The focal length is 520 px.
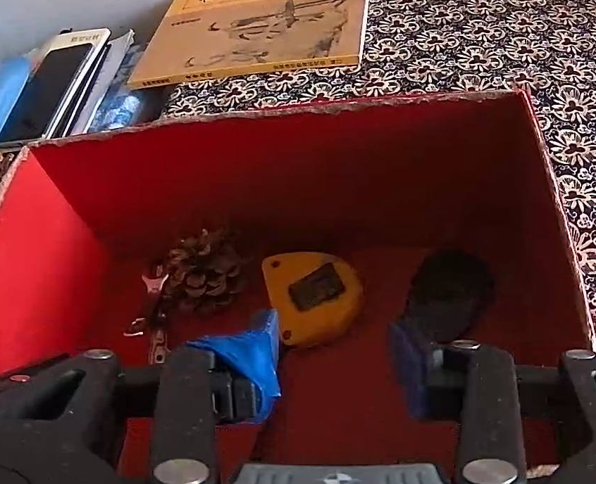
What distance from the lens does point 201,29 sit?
1.787 ft

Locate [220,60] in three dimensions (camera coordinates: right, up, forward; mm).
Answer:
(-80, 180, 501)

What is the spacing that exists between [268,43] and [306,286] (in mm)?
295

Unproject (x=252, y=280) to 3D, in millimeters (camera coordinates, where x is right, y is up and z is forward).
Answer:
(-29, -25, 340)

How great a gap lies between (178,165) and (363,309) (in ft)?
0.449

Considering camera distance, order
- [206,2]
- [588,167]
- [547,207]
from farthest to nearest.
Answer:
[206,2]
[588,167]
[547,207]

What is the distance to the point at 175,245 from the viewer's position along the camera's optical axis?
35.3 cm

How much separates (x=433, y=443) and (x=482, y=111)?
0.173 metres

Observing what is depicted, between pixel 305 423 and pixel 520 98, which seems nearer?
pixel 520 98

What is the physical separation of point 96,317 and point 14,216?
0.105 meters

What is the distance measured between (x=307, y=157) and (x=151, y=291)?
0.465 feet

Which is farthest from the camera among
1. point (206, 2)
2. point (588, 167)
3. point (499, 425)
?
point (206, 2)

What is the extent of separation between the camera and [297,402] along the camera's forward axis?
0.291 m

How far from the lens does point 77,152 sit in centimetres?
28.8

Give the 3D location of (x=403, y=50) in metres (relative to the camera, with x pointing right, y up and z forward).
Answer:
(0.097, 0.179, 0.462)

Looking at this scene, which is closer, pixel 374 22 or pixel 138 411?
pixel 138 411

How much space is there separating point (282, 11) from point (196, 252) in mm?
327

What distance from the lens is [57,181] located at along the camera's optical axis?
0.311 metres

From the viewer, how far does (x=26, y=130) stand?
51.2cm

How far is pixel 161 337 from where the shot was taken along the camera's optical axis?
1.079ft

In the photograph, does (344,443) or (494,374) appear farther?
(344,443)

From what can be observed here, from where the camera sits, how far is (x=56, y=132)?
51.9 cm

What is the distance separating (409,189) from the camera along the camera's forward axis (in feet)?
0.931
